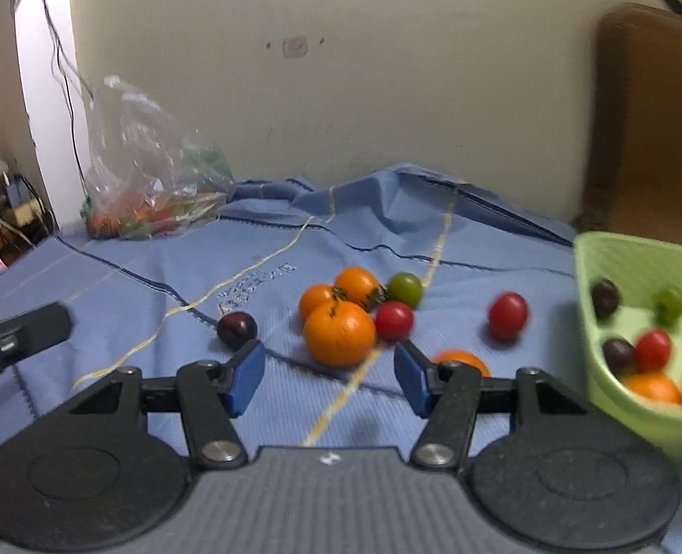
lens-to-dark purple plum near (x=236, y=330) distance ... 222 millimetres
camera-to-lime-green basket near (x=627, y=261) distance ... 206 millimetres
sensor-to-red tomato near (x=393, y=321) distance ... 216 millimetres
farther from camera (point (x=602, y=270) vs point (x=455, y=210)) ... point (x=455, y=210)
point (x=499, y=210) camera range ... 363 millimetres
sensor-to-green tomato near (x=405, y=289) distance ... 241 millimetres
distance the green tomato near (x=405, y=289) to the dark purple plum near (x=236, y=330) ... 114 millimetres
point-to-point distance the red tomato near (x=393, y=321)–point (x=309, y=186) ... 302 millimetres
